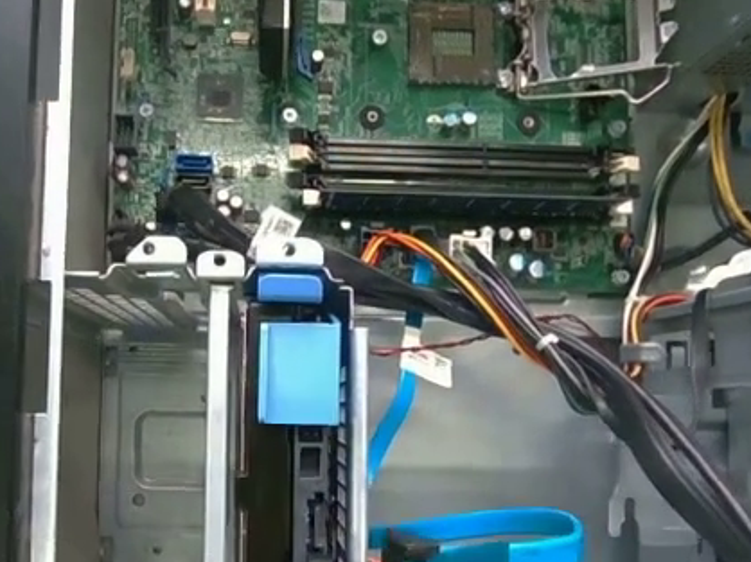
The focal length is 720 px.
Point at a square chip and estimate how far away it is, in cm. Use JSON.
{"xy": [450, 33], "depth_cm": 33.9}
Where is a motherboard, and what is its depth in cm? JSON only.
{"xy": [318, 58], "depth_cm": 32.4}
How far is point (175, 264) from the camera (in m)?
0.19
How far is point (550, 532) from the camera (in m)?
0.20
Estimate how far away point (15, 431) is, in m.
0.16
